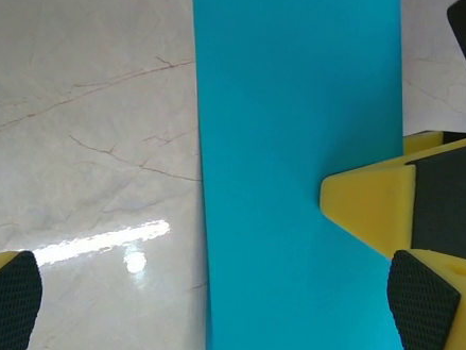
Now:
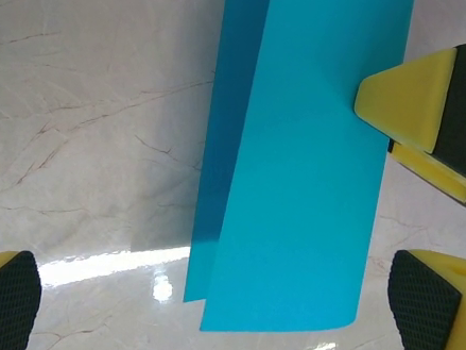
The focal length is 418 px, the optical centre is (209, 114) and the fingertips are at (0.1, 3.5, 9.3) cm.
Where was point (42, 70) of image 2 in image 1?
out of view
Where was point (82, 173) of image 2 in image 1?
[6, 183]
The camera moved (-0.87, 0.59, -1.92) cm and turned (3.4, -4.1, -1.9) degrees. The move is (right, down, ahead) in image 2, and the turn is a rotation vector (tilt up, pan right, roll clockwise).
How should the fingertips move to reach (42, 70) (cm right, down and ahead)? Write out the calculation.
Match in image 1: out of view, so can't triangulate
Depth by eye ≈ 14.2 cm
Right of the camera = (x - centre x) * depth / focal length = (42 - 209) * 14.2 / 418 = -5.7 cm
Down from the camera = (y - centre y) * depth / focal length = (70 - 114) * 14.2 / 418 = -1.5 cm
From the fingertips = (right, down, depth) - fingertips = (-5.7, -1.5, 14.2) - (0.1, 3.5, 9.3) = (-5.8, -5.0, 4.9) cm
Between the fingers? no
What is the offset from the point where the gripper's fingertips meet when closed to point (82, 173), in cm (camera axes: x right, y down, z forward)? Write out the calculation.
Match in image 1: (6, 183)
Lens distortion: small
With the camera's turn undone = (6, 183) rotated by (-3.4, 4.1, 1.9) degrees = (37, 200)
Shift in x = 37 - 82 = -45 px
Pixels from centre = 37 - 209 = -172 px
Depth = (focal length * move right - pixels from centre * move ahead) / shift = (418 * (-0.87) - (-172) * (-1.92)) / (-45) = (-363.66 - 330.24) / (-45) = -693.9 / (-45) = 15.4 cm
Right of the camera = (x - centre x) * depth / focal length = (82 - 209) * 15.4 / 418 = -4.7 cm
Down from the camera = (y - centre y) * depth / focal length = (173 - 114) * 15.4 / 418 = 2.2 cm
From the fingertips = (right, down, depth) - fingertips = (-4.7, 2.2, 15.4) - (0.1, 3.5, 9.3) = (-4.8, -1.3, 6.1) cm
Between the fingers? no
